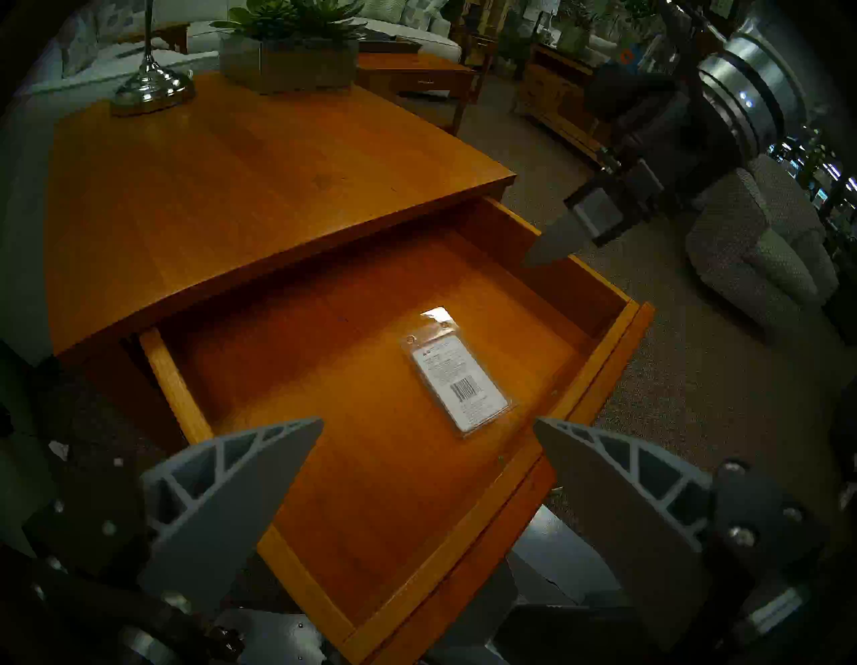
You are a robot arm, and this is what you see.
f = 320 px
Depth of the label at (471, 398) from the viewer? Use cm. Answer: 31.6 cm.
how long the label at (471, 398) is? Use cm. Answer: 9.8 cm.
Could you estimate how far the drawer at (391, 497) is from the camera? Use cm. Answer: 26.0 cm.
